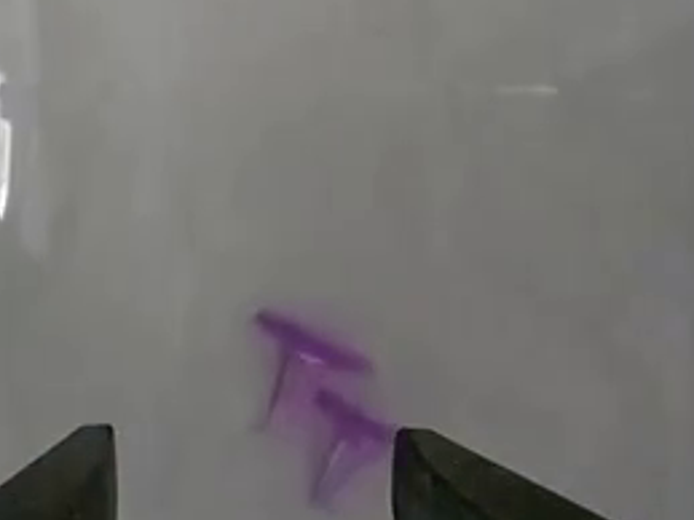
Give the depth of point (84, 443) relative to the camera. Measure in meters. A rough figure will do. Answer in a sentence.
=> Point (84, 443) has a depth from the camera of 0.09 meters.
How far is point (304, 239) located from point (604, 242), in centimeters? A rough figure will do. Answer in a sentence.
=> Measured point to point, point (304, 239) and point (604, 242) are 7 centimeters apart.
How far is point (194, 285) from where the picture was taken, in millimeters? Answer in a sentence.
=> The distance from the camera to point (194, 285) is 156 millimeters.
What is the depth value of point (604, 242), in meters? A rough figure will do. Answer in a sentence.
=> Seen from the camera, point (604, 242) lies at a depth of 0.20 meters.
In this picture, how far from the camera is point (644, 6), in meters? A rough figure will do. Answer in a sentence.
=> Looking through the camera, point (644, 6) is about 0.21 meters away.
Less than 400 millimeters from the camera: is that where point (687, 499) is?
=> Yes.
